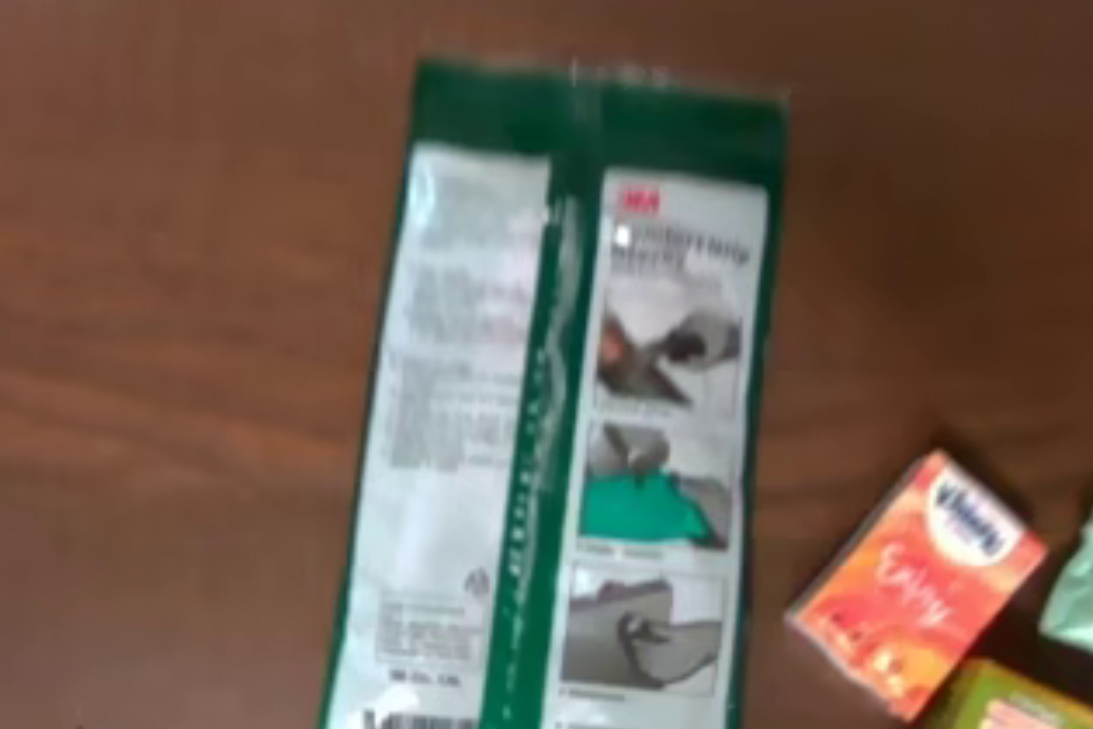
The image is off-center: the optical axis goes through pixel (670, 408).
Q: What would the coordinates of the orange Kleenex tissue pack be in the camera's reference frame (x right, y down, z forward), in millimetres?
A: (89, 49, 372)
